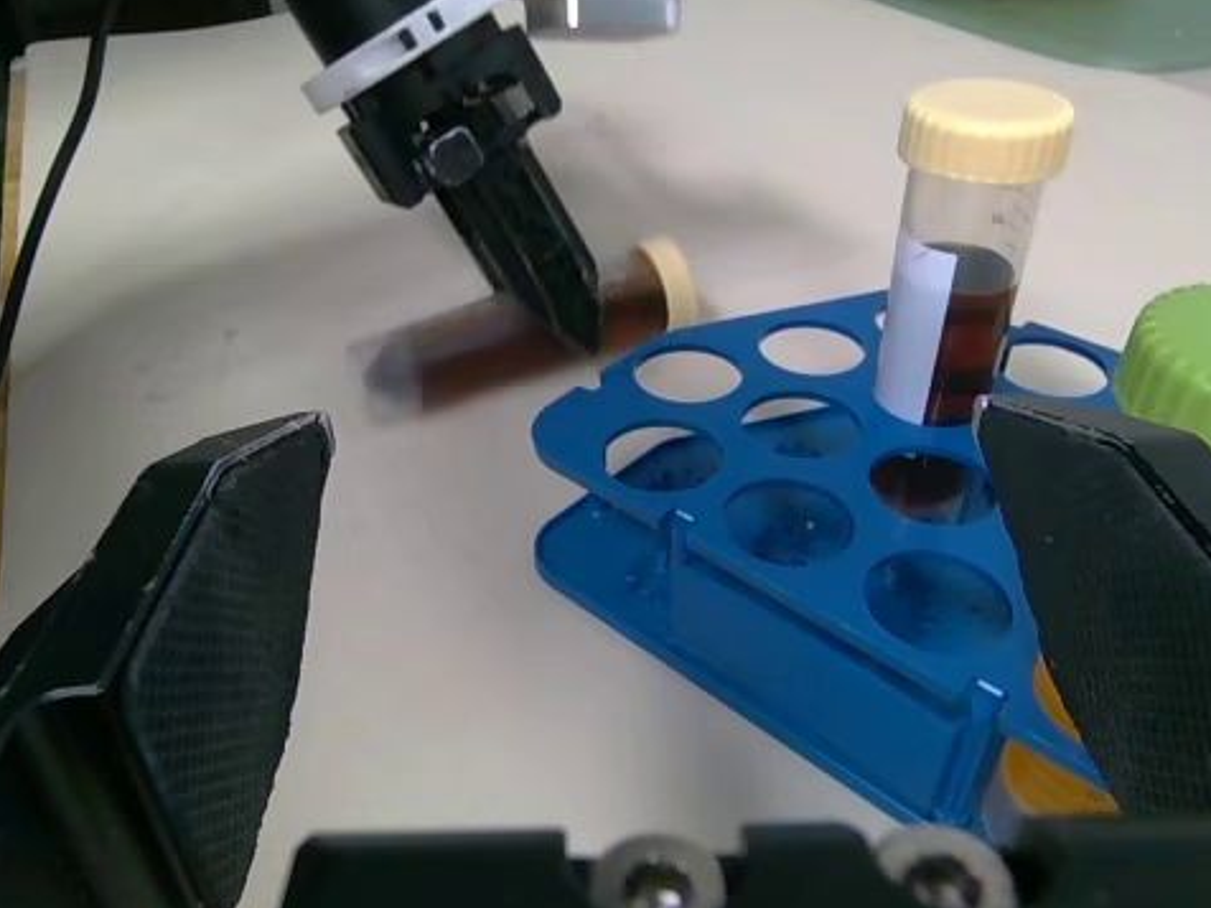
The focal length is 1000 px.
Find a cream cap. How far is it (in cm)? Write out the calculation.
Pixel: (1001, 133)
Edges: (904, 122), (1068, 139)
Span in the image = √((1068 − 904)² + (139 − 122)²) = 165 px
Physical span ≈ 3.1 cm
Distance = focal length × physical span ÷ span in the image = 1000 × 3.1 ÷ 165 = 18.8 cm
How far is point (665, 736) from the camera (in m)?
0.221
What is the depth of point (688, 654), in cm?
23.0
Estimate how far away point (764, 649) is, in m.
0.206
